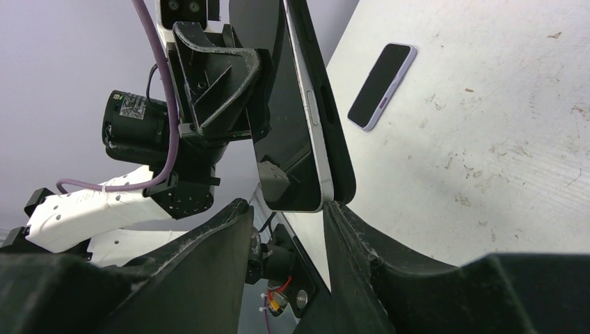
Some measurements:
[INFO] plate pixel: Not in the image.
